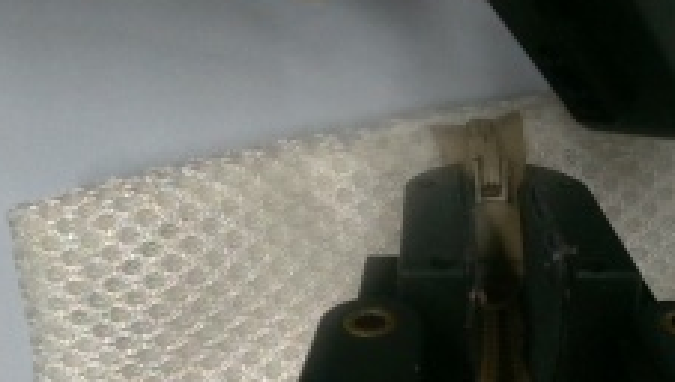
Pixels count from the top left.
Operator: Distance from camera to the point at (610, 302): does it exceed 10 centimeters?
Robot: nope
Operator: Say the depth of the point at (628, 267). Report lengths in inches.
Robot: 2.7
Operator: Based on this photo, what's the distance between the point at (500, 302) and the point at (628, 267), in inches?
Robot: 1.0
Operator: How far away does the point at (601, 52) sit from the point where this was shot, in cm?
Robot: 8.7
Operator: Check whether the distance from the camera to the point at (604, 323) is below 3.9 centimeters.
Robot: nope
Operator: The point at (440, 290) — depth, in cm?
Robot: 7.3
